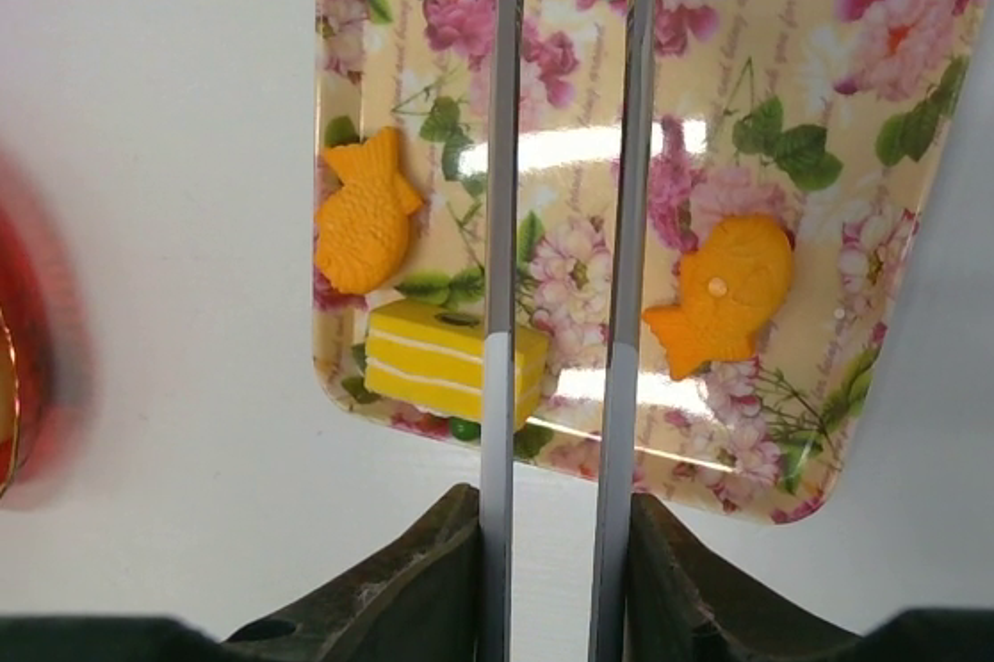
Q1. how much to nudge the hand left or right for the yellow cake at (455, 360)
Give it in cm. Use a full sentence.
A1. Measured sideways from the fingers, the position of the yellow cake at (455, 360) is 3.8cm left.

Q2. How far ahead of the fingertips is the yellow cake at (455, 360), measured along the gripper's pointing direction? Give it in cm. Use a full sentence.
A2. The axial distance from the jaws to the yellow cake at (455, 360) is 9.8cm.

